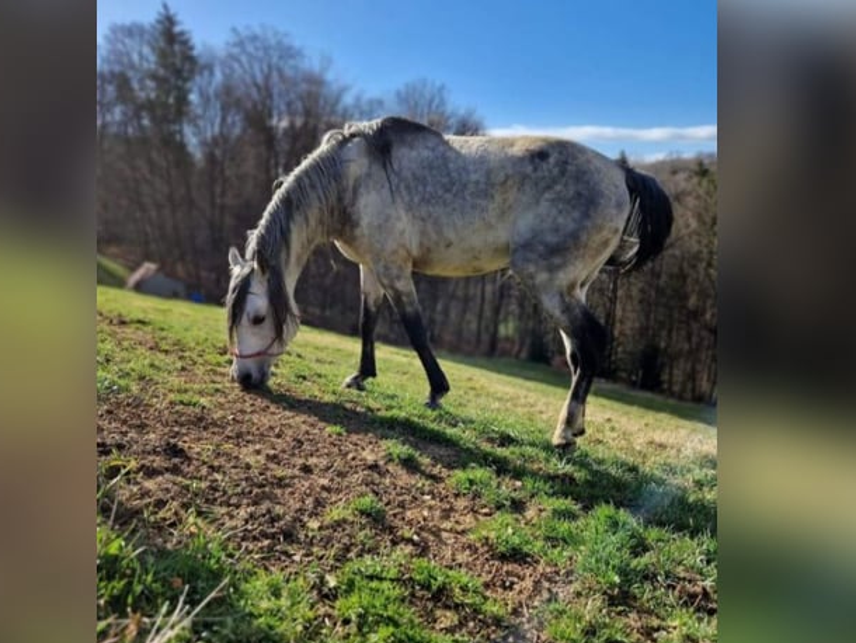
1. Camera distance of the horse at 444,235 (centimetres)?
327 cm
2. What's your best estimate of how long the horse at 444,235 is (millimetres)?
2250 mm
